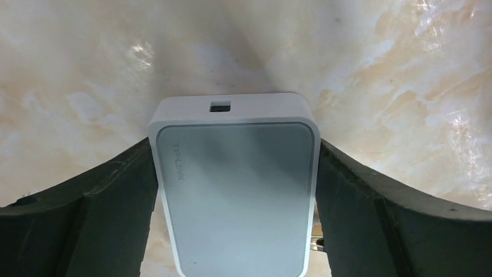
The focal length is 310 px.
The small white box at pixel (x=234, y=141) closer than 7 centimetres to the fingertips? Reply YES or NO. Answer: YES.
